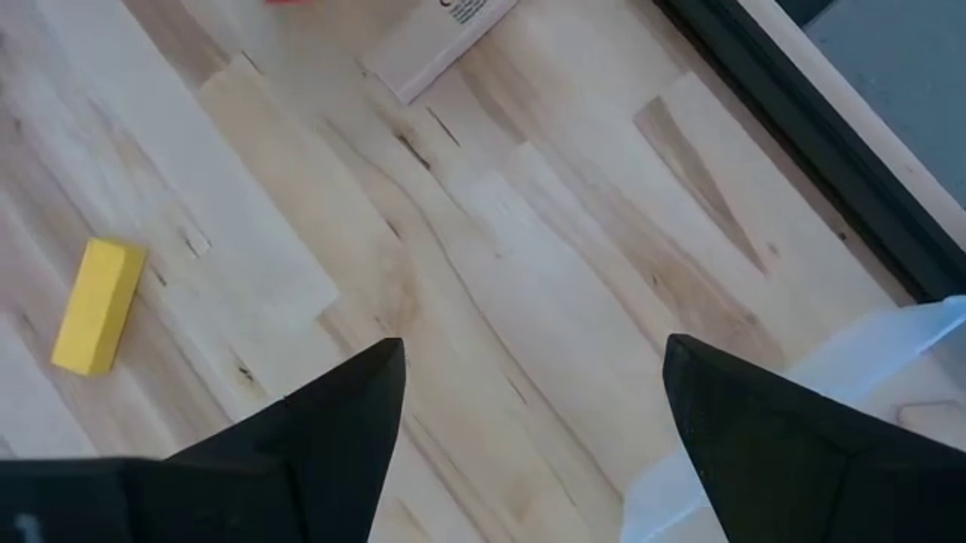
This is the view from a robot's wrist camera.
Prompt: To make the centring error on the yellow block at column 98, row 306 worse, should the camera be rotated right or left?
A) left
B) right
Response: B

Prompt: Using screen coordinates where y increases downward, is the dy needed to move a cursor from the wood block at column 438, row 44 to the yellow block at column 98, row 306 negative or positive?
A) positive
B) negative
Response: A

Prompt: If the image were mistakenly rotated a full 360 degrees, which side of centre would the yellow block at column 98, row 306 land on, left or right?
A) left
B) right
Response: A

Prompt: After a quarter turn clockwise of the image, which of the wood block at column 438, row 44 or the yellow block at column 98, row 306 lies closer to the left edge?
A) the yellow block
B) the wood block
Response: A

